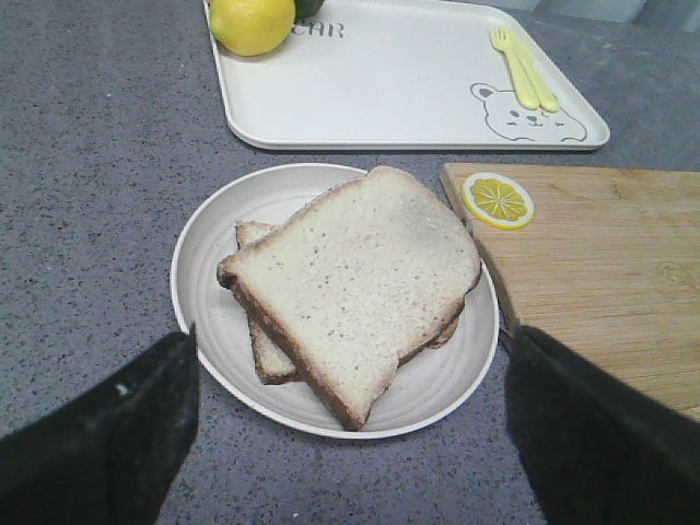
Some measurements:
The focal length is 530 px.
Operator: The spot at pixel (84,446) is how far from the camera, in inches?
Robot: 2.7 in.
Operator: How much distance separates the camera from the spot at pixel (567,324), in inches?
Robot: Somewhere near 14.3 in.
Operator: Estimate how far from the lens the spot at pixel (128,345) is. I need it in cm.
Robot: The spot at pixel (128,345) sits about 29.5 cm away.
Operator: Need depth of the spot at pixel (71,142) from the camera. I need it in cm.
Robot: Somewhere near 38.3 cm.
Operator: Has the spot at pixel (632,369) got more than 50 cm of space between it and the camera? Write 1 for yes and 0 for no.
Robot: 0
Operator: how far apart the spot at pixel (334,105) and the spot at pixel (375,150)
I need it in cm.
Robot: Estimated: 6.3 cm.
